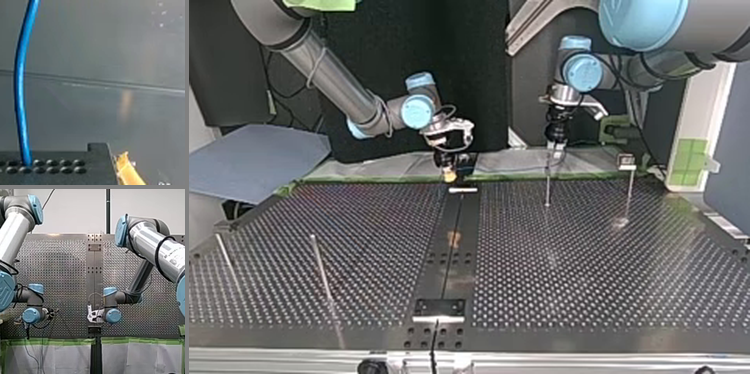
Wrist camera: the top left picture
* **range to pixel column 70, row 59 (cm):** 23.9
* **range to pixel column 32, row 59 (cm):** 24.0
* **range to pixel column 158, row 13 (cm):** 23.4
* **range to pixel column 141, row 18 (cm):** 23.5
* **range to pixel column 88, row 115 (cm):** 24.4
